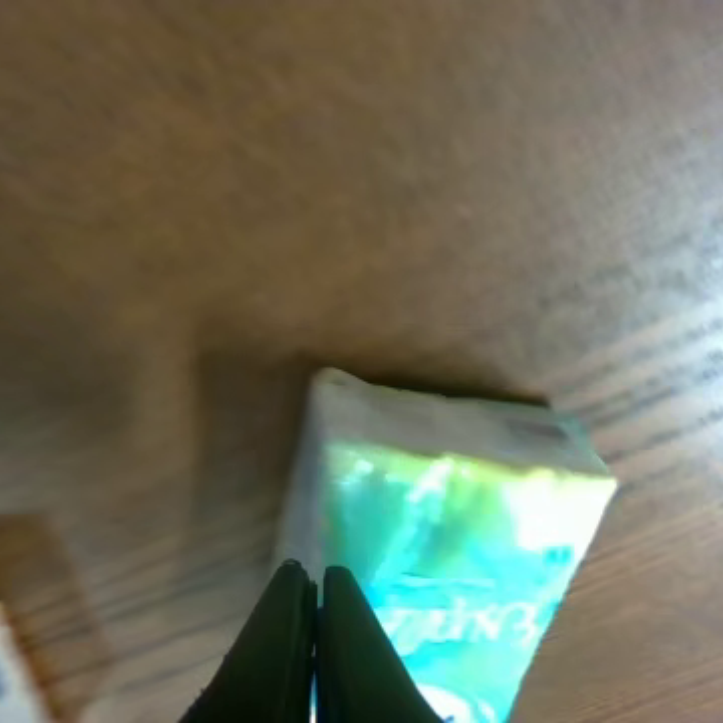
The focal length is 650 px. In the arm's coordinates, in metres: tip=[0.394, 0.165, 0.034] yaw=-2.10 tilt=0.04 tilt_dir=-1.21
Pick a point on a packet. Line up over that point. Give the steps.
Packet: pixel (452, 491)
Going straight down, the gripper lands at: (308, 537)
Gap right in the picture: about 0.022 m
Gap up in the picture: about 0.010 m
Picture right, in the arm's axes = (cos(yaw), sin(yaw)) = (cos(-2.10), sin(-2.10)) = (-0.505, -0.863)
Picture up, in the arm's axes = (-sin(yaw), cos(yaw)) = (0.863, -0.505)
Move = gap right * picture right + gap up * picture up = 0.022 * (-0.505, -0.863) + 0.010 * (0.863, -0.505) = (-0.002, -0.024) m
New position = tip + move = (0.394, 0.165) + (-0.002, -0.024) = (0.392, 0.141) m
Distance to move = sqrt((-0.002)^2 + (-0.024)^2) = 0.024 m
Lined up to begin with (within 0.02 m)? 0.024 >= 0.02, so no
